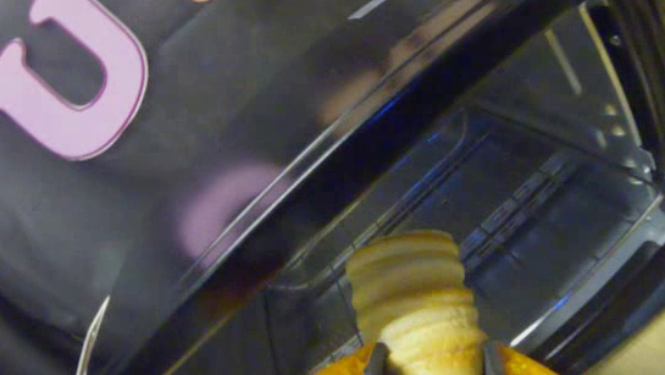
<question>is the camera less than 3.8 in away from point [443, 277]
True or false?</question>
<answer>False</answer>
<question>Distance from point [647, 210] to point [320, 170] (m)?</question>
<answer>Roughly 0.189 m</answer>
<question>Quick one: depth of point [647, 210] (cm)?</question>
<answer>Roughly 17.0 cm</answer>
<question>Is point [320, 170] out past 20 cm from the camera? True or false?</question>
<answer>False</answer>
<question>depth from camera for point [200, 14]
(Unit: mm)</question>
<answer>Roughly 523 mm</answer>
